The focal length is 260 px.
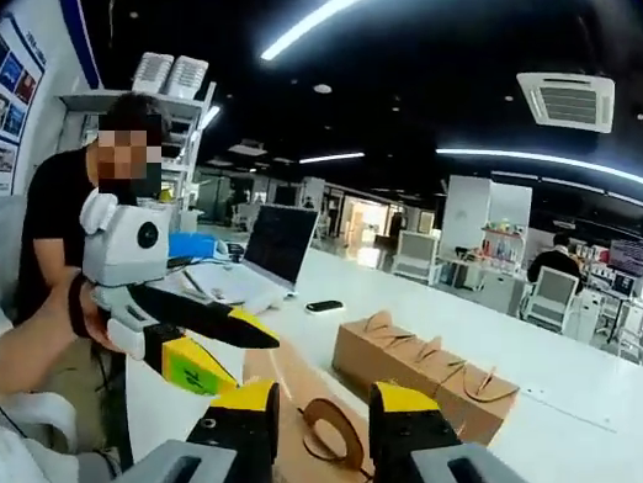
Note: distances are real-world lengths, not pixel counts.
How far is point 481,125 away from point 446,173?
2.36 meters

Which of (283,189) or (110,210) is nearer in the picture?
(110,210)

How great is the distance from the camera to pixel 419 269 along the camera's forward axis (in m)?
2.65

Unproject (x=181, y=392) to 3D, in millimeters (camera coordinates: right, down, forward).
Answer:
(-189, 197, 267)

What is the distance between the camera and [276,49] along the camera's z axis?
1.98m

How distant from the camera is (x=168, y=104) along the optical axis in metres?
1.66

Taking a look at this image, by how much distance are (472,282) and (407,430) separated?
526.1cm

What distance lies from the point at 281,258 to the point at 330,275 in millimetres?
351

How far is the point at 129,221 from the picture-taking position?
6.41 inches

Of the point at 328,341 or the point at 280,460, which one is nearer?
the point at 280,460

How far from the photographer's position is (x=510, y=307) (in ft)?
7.56

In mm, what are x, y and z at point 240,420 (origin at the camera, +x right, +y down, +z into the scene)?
(-27, 58, 67)

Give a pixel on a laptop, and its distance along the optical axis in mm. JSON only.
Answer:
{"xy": [276, 243], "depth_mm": 837}

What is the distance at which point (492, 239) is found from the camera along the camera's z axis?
323.2 centimetres

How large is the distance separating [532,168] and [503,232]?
162.9 cm

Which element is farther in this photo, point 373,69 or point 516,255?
point 516,255

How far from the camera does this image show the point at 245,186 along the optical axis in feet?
18.23

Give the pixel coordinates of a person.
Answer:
(73, 231)

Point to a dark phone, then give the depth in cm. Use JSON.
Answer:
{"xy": [323, 306], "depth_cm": 67.0}

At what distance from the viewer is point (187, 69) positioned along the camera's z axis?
5.446 feet
